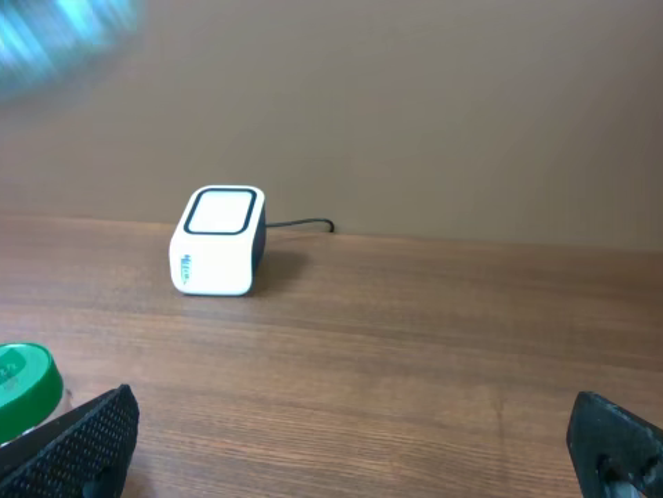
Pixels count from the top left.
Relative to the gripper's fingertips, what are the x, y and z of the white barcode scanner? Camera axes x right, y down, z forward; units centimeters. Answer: (-14.5, -4.1, 38.5)
